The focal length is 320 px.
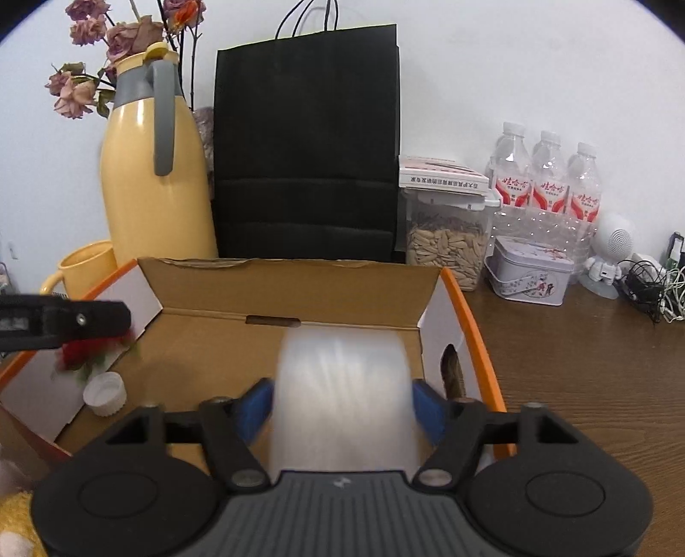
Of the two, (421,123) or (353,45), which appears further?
(421,123)

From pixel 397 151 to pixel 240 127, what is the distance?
0.212 m

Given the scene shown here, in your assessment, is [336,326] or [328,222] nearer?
[336,326]

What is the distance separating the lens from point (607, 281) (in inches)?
15.62

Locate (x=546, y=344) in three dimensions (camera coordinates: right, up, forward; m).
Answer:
(0.218, -0.038, 0.290)

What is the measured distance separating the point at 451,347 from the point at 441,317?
0.042 meters

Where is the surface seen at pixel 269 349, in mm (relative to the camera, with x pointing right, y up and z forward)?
(-68, -37, 286)

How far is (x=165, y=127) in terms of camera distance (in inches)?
9.05

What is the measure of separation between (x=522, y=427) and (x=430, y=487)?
35mm

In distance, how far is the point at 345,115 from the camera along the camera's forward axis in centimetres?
32.5

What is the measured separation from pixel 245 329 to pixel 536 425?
284 mm

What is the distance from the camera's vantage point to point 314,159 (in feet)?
1.192

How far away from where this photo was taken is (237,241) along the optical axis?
0.442 meters

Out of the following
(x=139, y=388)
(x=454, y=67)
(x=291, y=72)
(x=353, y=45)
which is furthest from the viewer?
(x=454, y=67)

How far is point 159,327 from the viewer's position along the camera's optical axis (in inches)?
12.14

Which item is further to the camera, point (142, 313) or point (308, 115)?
point (308, 115)

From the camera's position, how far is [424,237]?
369mm

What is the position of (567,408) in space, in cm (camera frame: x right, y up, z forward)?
(19.3, -8.5, 21.4)

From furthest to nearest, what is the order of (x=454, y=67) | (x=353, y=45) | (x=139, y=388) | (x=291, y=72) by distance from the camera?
(x=454, y=67)
(x=291, y=72)
(x=353, y=45)
(x=139, y=388)

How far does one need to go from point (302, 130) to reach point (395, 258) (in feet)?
0.680

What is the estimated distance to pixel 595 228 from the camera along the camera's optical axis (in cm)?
36.5

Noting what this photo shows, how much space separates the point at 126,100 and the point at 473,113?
463mm

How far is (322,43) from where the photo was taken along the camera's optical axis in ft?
0.935
